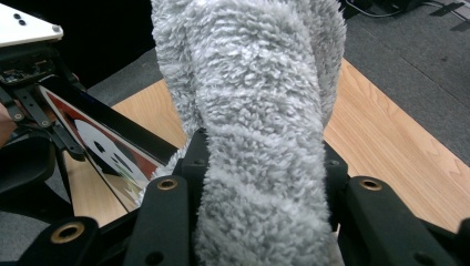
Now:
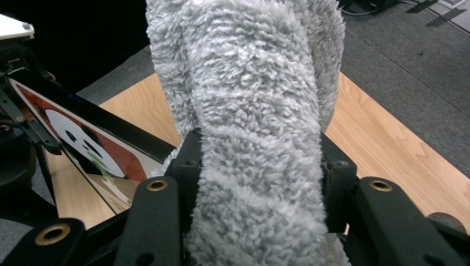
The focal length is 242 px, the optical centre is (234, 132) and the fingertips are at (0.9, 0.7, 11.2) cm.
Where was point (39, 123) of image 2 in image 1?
[64, 129]
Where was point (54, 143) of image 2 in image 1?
[79, 150]
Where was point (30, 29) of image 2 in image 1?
[59, 31]
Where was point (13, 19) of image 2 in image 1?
[44, 21]
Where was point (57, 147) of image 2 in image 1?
[81, 154]
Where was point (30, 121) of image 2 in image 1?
[55, 126]
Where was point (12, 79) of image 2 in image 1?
[43, 86]
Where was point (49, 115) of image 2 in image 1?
[78, 124]
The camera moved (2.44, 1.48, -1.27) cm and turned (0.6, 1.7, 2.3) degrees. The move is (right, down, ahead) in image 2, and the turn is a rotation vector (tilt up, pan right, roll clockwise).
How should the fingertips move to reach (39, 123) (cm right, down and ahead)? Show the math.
Same point in image 1: (64, 129)
Lens distortion: small
With the camera's turn undone = (64, 129) rotated by (-0.6, -1.7, -2.3) degrees = (53, 139)
Disparity in y = 139 - 123 = 16 px
Pixels from centre = 139 - 132 = 7 px
Depth = (focal length * move down - pixels from centre * move ahead) / disparity = (242 * 1.48 - 7 * (-1.27)) / 16 = (358.16 - (-8.89)) / 16 = 367.05 / 16 = 22.9 cm
Right of the camera ~ -18.7 cm
Down from the camera ~ -0.9 cm
Offset = (right, down, depth) - fingertips = (-18.7, -0.9, 22.9) - (0.9, 0.7, 11.2) = (-19.6, -1.6, 11.7) cm
Is that point where the fingertips would close? no
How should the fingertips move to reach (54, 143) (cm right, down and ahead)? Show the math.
Same point in image 1: (79, 150)
Lens distortion: small
With the camera's turn undone = (79, 150) rotated by (-0.6, -1.7, -2.3) degrees = (69, 159)
Disparity in y = 159 - 143 = 16 px
Pixels from centre = 159 - 132 = 27 px
Depth = (focal length * move down - pixels from centre * move ahead) / disparity = (242 * 1.48 - 27 * (-1.27)) / 16 = (358.16 - (-34.29)) / 16 = 392.45 / 16 = 24.5 cm
Right of the camera ~ -18.4 cm
Down from the camera ~ 1.1 cm
Offset = (right, down, depth) - fingertips = (-18.4, 1.1, 24.5) - (0.9, 0.7, 11.2) = (-19.3, 0.4, 13.3) cm
Is that point where the fingertips would close? no
